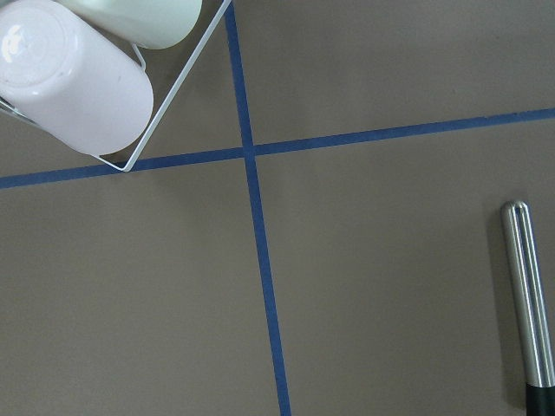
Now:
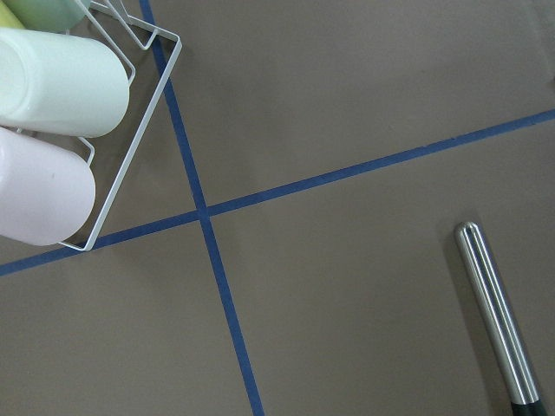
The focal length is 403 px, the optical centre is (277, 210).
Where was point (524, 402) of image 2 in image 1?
[540, 385]
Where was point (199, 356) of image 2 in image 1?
[227, 294]
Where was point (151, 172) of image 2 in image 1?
[200, 100]
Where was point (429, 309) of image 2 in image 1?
[462, 283]
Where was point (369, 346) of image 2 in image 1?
[397, 309]
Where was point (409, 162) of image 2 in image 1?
[468, 130]
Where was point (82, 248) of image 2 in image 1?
[121, 168]
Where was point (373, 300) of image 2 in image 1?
[408, 265]
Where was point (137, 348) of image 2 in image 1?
[165, 278]
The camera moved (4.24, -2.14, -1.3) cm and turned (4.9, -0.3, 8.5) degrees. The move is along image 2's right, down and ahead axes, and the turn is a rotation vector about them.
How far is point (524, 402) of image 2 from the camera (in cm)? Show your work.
Same point in image 1: (540, 385)
Lens distortion: small
With the camera's turn undone = (540, 385) rotated by (-4.9, 0.3, -8.5) degrees = (580, 385)
Parallax in x = 580 - 524 = 56 px
Pixels from centre = 580 - 277 = 303 px
Depth = (focal length * move right - pixels from centre * move ahead) / parallax = (403 * 4.24 - 303 * (-1.3)) / 56 = (1708.72 - (-393.9)) / 56 = 2102.62 / 56 = 37.5 cm
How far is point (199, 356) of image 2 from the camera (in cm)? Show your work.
Same point in image 1: (227, 294)
Lens distortion: small
With the camera's turn undone = (227, 294) rotated by (-4.9, 0.3, -8.5) degrees = (244, 337)
Parallax in x = 244 - 199 = 45 px
Pixels from centre = 244 - 277 = -33 px
Depth = (focal length * move right - pixels from centre * move ahead) / parallax = (403 * 4.24 - (-33) * (-1.3)) / 45 = (1708.72 - 42.9) / 45 = 1665.82 / 45 = 37.0 cm
